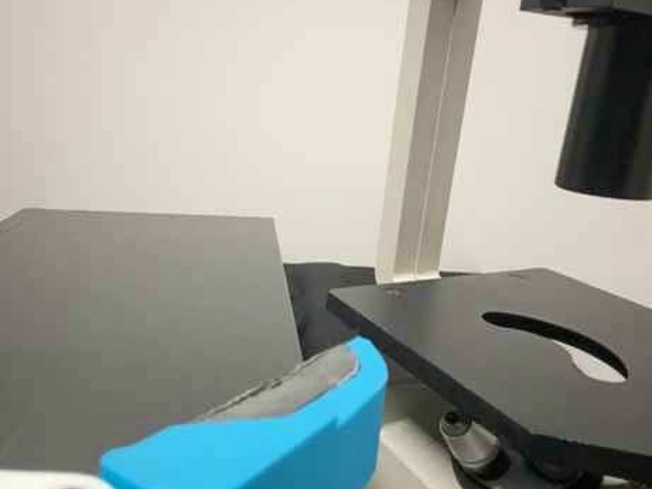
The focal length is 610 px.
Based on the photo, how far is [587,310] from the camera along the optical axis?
14.75 inches

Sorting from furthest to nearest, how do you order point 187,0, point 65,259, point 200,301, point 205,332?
1. point 187,0
2. point 65,259
3. point 200,301
4. point 205,332

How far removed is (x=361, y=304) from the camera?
0.347 meters

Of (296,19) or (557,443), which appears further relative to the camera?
(296,19)

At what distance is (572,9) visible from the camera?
0.250m

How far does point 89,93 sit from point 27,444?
87.4cm

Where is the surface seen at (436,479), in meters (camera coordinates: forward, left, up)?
(0.344, -0.062, -0.132)

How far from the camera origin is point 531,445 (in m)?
0.232

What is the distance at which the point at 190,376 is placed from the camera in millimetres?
298

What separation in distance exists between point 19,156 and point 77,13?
254 millimetres

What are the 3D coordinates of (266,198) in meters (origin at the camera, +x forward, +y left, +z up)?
(1.062, 0.103, 0.079)

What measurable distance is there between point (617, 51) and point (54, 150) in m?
0.953

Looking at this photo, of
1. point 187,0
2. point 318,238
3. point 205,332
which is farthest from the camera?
point 318,238

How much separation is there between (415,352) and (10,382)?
19.0 centimetres

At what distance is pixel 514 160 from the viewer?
3.490 ft

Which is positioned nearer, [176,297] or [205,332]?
[205,332]

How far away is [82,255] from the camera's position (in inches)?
18.79

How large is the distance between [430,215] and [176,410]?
23.0 cm

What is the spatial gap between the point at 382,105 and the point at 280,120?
0.168 metres

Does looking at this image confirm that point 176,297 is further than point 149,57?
No

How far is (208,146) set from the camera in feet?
3.383

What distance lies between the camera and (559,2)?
0.817 ft

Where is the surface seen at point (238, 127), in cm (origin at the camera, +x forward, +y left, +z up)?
(102.5, 14.6, 19.3)
